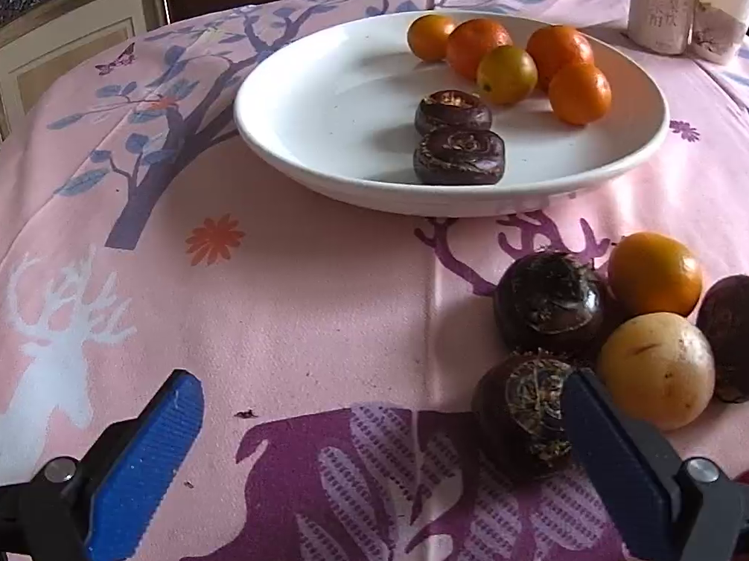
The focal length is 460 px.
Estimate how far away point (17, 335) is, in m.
0.18
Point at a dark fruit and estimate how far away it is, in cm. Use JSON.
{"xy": [517, 396], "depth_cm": 12.3}
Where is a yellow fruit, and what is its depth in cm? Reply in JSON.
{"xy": [654, 272], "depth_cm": 14.3}
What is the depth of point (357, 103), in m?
0.29
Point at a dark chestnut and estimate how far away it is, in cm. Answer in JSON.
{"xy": [451, 158], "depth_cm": 19.5}
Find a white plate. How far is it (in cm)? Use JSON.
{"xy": [327, 108], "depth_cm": 28.6}
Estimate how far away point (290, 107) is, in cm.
27.7
